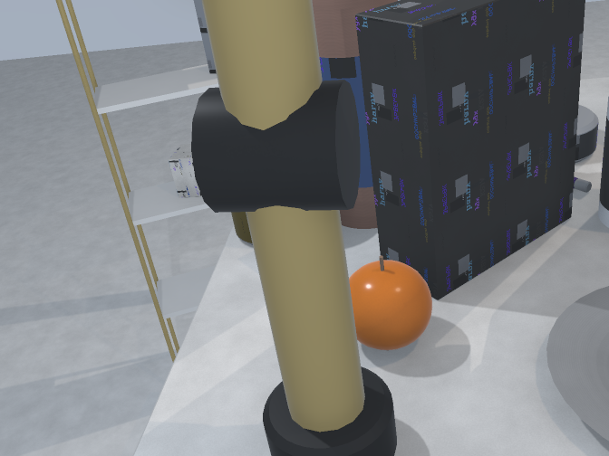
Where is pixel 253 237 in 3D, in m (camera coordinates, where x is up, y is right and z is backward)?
(-0.004, -0.022, -0.296)

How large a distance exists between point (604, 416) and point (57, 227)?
260.3cm

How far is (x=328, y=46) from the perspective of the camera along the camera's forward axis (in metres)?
0.502

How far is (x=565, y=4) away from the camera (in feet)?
1.460

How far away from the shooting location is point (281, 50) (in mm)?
247

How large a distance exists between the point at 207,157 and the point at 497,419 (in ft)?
0.749

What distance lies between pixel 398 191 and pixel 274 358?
0.464ft

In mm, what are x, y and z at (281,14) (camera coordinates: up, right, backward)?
(77, -8, -242)

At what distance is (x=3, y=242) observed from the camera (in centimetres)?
264.6

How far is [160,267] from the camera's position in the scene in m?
2.320

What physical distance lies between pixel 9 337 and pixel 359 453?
2005 mm

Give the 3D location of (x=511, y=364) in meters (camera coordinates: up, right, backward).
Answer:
(-0.084, 0.128, -0.411)

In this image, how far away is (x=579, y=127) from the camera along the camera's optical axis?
23.97 inches

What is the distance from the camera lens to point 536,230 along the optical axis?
51.9cm

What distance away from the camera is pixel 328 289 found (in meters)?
0.302

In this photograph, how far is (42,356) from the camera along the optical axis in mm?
1988

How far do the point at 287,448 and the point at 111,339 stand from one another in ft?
5.817

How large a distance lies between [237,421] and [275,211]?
0.179 meters
